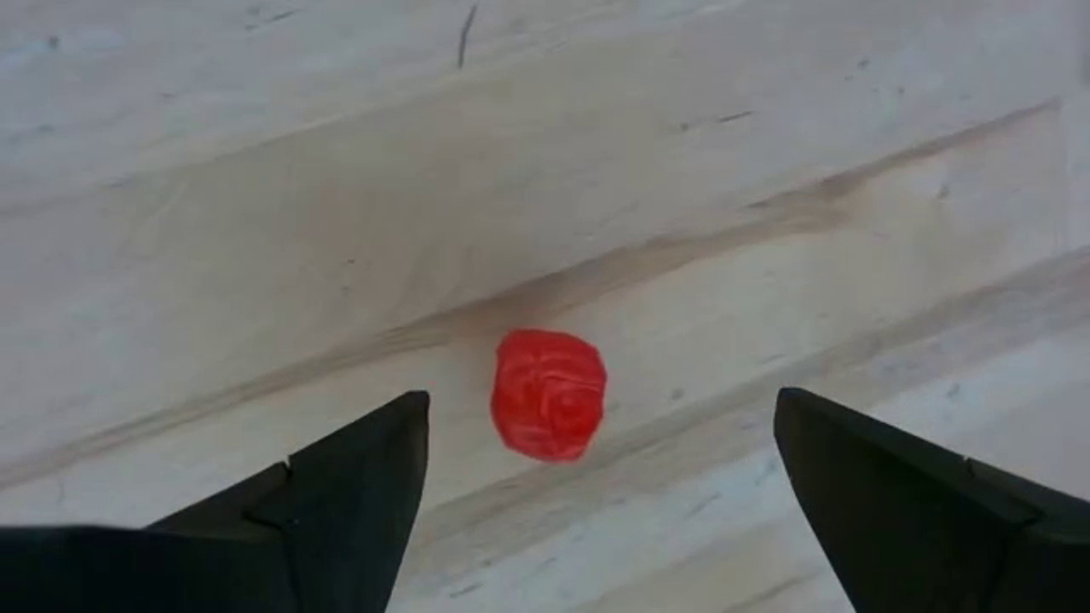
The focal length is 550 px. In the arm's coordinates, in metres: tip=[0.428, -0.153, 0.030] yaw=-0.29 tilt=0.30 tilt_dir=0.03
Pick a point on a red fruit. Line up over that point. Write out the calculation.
Red fruit: at (549, 395)
Spot straight below the gripper: (588, 394)
Gap right in the picture ≈ -0.009 m
Gap up in the picture ≈ 0.001 m
Picture right, in the arm's axes = (cos(yaw), sin(yaw)) = (cos(-0.29), sin(-0.29)) = (0.958, -0.286)
Picture up, in the arm's axes = (-sin(yaw), cos(yaw)) = (0.286, 0.958)
Move = gap right * picture right + gap up * picture up = -0.009 * (0.958, -0.286) + 0.001 * (0.286, 0.958) = (-0.008, 0.004) m
Target = tip + move = (0.428, -0.153) + (-0.008, 0.004) = (0.420, -0.149) m
Distance to move = sqrt((-0.008)^2 + 0.004^2) = 0.009 m
Already lined up (within 0.02 m)? 0.009 < 0.02, so yes
